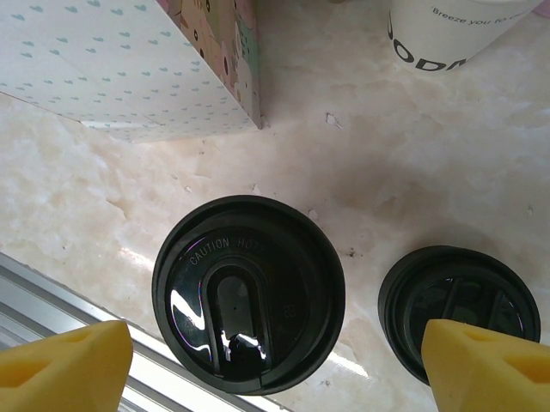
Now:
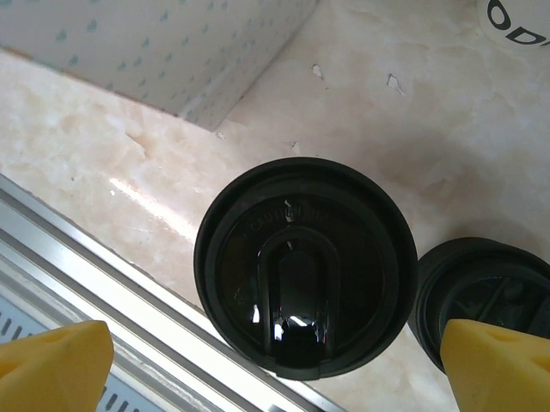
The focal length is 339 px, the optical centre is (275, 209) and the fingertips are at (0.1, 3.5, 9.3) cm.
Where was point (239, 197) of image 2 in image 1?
[181, 238]
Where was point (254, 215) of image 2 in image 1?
[192, 250]
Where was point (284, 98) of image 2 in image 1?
[239, 148]
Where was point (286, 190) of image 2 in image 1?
[215, 226]
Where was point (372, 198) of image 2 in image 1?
[290, 223]
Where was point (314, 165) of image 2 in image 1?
[238, 202]
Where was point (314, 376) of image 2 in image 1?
[256, 386]
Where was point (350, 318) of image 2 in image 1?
[284, 330]
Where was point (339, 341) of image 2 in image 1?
[277, 352]
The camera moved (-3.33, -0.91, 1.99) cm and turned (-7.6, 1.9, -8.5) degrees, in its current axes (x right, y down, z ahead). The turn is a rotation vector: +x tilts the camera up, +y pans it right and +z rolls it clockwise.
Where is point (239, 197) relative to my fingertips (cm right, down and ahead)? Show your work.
In image 1: (181, 238)
Lens distortion: small
With the camera's turn undone = (181, 238) rotated by (7.6, -1.9, 8.5) degrees = (169, 178)
Disparity in x = 169 - 239 = -70 px
Pixels from centre = 169 - 275 = -106 px
Depth = (focal length * move right - pixels from centre * move ahead) / disparity = (339 * (-3.33) - (-106) * 1.99) / (-70) = (-1128.87 - (-210.94)) / (-70) = -917.93 / (-70) = 13.1 cm
Right of the camera = (x - centre x) * depth / focal length = (239 - 275) * 13.1 / 339 = -1.4 cm
Down from the camera = (y - centre y) * depth / focal length = (197 - 209) * 13.1 / 339 = -0.5 cm
Offset = (right, down, depth) - fingertips = (-1.4, -0.5, 13.1) - (0.1, 3.5, 9.3) = (-1.5, -4.0, 3.8) cm
Between the fingers? no
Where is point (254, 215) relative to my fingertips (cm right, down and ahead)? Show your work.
In image 1: (192, 250)
Lens distortion: small
With the camera's turn undone = (192, 250) rotated by (7.6, -1.9, 8.5) degrees = (179, 192)
Disparity in x = 179 - 254 = -75 px
Pixels from centre = 179 - 275 = -96 px
Depth = (focal length * move right - pixels from centre * move ahead) / disparity = (339 * (-3.33) - (-96) * 1.99) / (-75) = (-1128.87 - (-191.04)) / (-75) = -937.83 / (-75) = 12.5 cm
Right of the camera = (x - centre x) * depth / focal length = (254 - 275) * 12.5 / 339 = -0.8 cm
Down from the camera = (y - centre y) * depth / focal length = (215 - 209) * 12.5 / 339 = 0.2 cm
Offset = (right, down, depth) - fingertips = (-0.8, 0.2, 12.5) - (0.1, 3.5, 9.3) = (-0.9, -3.3, 3.2) cm
Between the fingers? no
